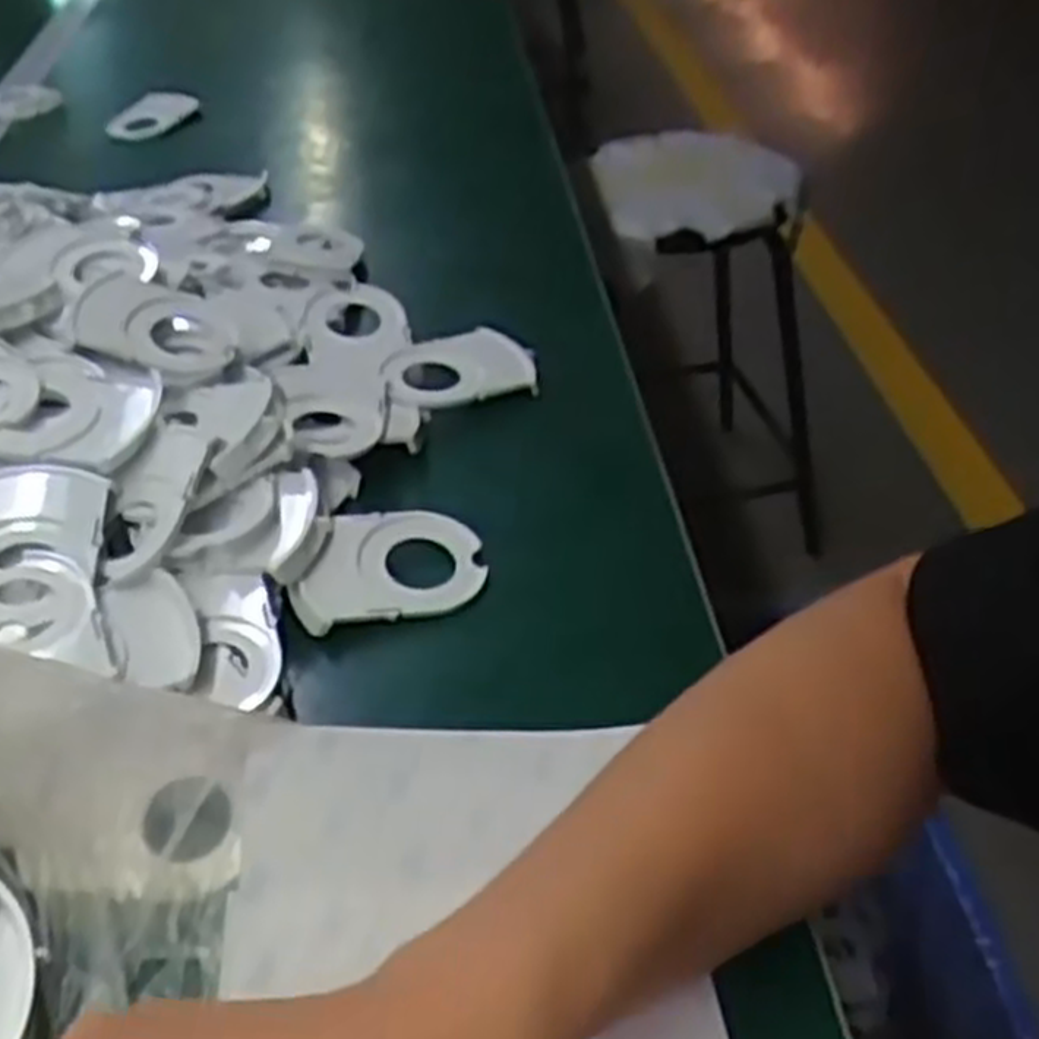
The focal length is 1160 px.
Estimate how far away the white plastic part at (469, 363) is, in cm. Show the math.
Edge pixels: (387, 385), (531, 354)
Real span ≈ 7.5 cm
Span in the image = √((531 - 387)² + (385 - 354)²) = 147 px
Distance from the camera = focal length · real span / span in the image = 1160 · 7.5 / 147 = 59.2 cm
